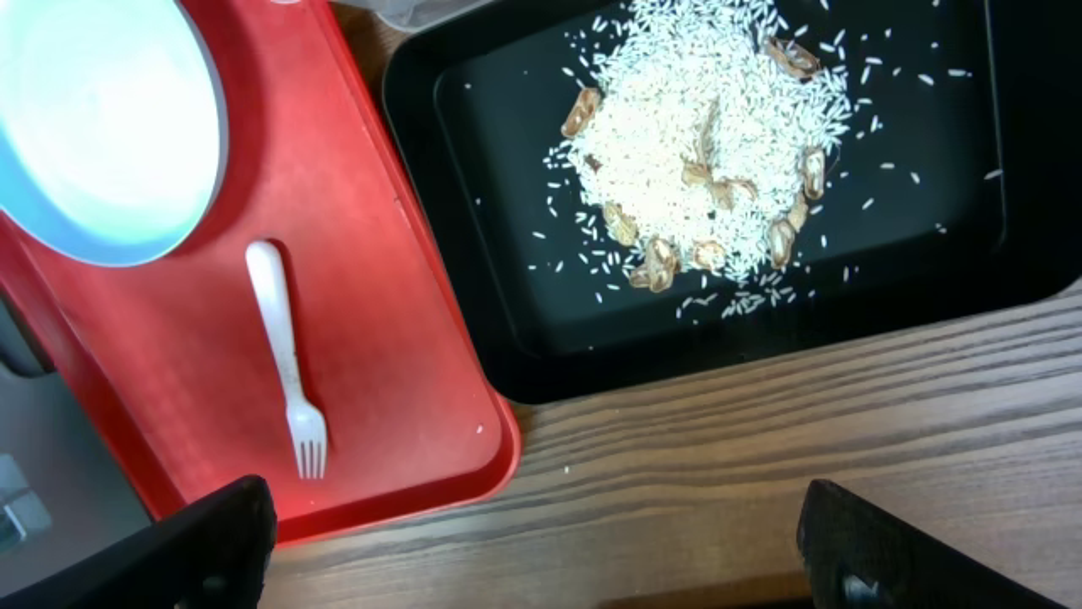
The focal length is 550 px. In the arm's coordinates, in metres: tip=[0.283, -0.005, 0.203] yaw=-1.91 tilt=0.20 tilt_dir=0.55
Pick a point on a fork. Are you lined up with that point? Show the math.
Fork: at (264, 259)
Where the gripper would land: (600, 254)
Gap right in the picture ~ -0.199 m
Gap up in the picture ~ -0.010 m
Picture right, in the arm's axes = (cos(yaw), sin(yaw)) = (cos(-1.91), sin(-1.91)) = (-0.333, -0.943)
Picture up, in the arm's axes = (-sin(yaw), cos(yaw)) = (0.943, -0.333)
Move = gap right * picture right + gap up * picture up = -0.199 * (-0.333, -0.943) + (-0.010) * (0.943, -0.333) = (0.057, 0.191) m
Target = tip + move = (0.283, -0.005) + (0.057, 0.191) = (0.340, 0.186) m
Length of the move = sqrt(0.057**2 + 0.191**2) = 0.199 m
Lined up (within 0.02 m)? 0.199 >= 0.02, so no
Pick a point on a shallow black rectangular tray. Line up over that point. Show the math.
Shallow black rectangular tray: at (479, 92)
Where the gripper would land: (600, 254)
Gap right in the picture ~ -0.065 m
Gap up in the picture ~ 0.082 m
Picture right, in the arm's axes = (cos(yaw), sin(yaw)) = (cos(-1.91), sin(-1.91)) = (-0.333, -0.943)
Picture up, in the arm's axes = (-sin(yaw), cos(yaw)) = (0.943, -0.333)
Move = gap right * picture right + gap up * picture up = -0.065 * (-0.333, -0.943) + 0.082 * (0.943, -0.333) = (0.099, 0.034) m
Target = tip + move = (0.283, -0.005) + (0.099, 0.034) = (0.382, 0.029) m
Length of the move = sqrt(0.099**2 + 0.034**2) = 0.105 m
Lined up before moving (within 0.02 m)? 0.105 >= 0.02, so no
